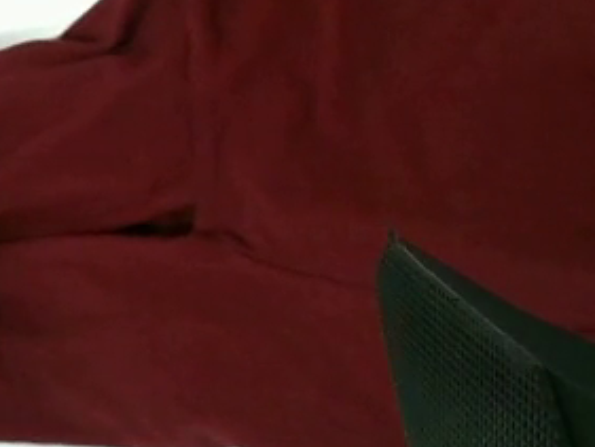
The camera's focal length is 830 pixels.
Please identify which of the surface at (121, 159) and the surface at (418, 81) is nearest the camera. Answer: the surface at (418, 81)
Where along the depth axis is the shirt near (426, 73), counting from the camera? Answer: 296mm
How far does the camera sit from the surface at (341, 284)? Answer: 329mm
